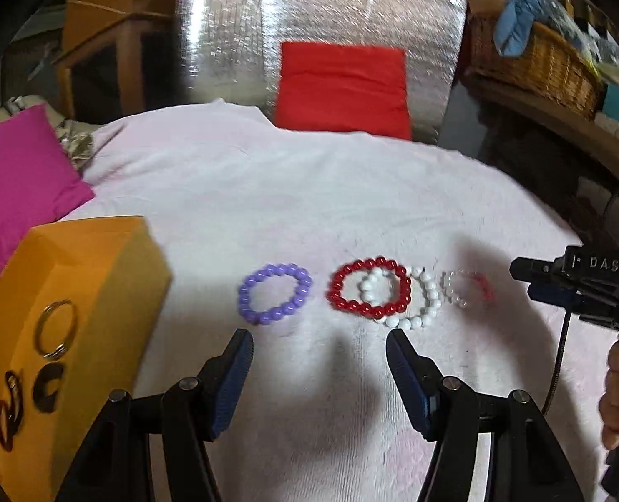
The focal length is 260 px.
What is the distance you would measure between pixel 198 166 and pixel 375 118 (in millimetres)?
492

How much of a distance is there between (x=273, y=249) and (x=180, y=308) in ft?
0.312

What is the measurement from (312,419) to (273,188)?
262 mm

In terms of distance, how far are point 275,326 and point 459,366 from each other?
134mm

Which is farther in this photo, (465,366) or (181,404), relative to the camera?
(465,366)

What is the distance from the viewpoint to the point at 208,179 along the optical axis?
0.343 m

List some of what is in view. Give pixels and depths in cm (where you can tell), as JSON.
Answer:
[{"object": "orange box", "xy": [122, 298], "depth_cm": 12.5}, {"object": "silver foil sheet", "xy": [235, 44]}, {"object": "pink cushion", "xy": [22, 182]}, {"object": "metal ring", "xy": [41, 332]}, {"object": "red cushion", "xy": [343, 86], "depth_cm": 62.7}, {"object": "white fluffy cloth", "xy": [318, 190], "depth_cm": 31.2}]

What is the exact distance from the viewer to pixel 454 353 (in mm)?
153

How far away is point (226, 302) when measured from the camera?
0.604ft

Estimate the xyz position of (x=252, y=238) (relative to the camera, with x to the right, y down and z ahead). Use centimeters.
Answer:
(-5.4, -1.2, 23.8)

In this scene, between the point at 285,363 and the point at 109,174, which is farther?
the point at 109,174

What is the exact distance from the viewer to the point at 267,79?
2.451ft

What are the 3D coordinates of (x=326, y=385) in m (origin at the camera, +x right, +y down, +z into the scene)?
(0.010, 0.081, 0.139)

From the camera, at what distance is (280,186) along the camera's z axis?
31.9 cm

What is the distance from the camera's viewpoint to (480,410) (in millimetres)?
57

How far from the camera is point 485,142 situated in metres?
0.825

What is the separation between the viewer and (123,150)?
0.409 m

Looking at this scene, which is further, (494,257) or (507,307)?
(494,257)
